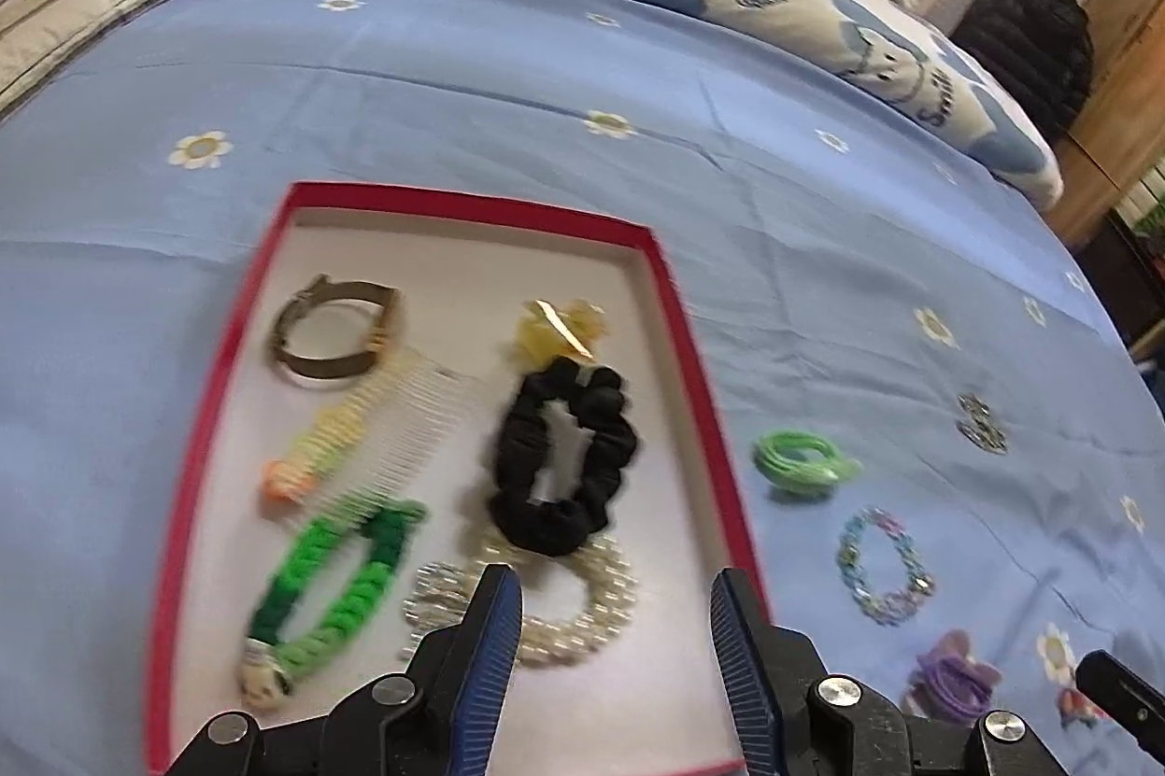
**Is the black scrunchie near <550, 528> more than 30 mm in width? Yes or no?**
Yes

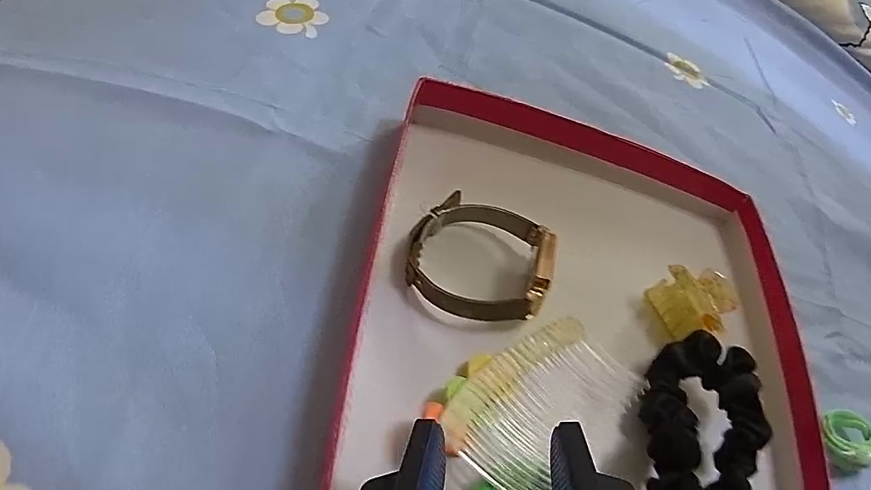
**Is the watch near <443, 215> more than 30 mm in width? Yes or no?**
Yes

